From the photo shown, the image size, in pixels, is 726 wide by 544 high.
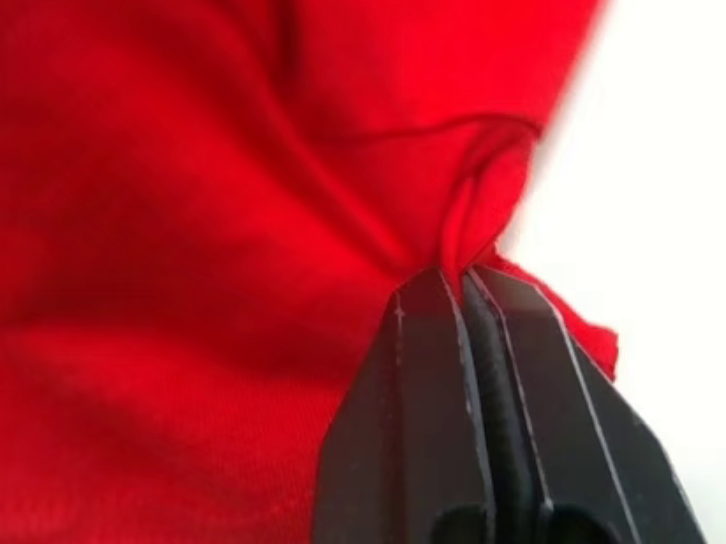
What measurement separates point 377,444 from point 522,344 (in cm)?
1.8

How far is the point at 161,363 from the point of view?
0.303ft

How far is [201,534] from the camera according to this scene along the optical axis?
9.5 centimetres

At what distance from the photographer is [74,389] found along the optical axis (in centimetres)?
9.2

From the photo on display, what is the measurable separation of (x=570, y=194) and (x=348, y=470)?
0.064 meters

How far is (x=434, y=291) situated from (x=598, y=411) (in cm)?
2.3

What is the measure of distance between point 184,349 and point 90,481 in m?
0.023

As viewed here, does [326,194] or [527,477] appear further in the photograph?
[326,194]

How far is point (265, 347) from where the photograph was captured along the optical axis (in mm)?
93

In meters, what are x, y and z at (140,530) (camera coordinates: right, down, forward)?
(-0.030, 0.035, 0.097)

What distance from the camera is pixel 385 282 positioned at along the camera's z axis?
0.092m

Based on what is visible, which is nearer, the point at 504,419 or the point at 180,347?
the point at 504,419

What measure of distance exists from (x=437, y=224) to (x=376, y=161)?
0.041 feet

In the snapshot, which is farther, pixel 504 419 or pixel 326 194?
pixel 326 194

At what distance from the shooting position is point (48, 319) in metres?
0.089

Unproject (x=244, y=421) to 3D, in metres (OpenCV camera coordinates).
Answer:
(-0.015, 0.019, 0.092)

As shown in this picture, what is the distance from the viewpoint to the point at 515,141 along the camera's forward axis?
0.097 m

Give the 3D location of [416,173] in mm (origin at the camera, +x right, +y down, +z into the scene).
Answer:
(7, -14, 94)

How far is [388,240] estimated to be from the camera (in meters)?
0.094

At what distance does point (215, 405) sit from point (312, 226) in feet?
0.087

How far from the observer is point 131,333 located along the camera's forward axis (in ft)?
0.302
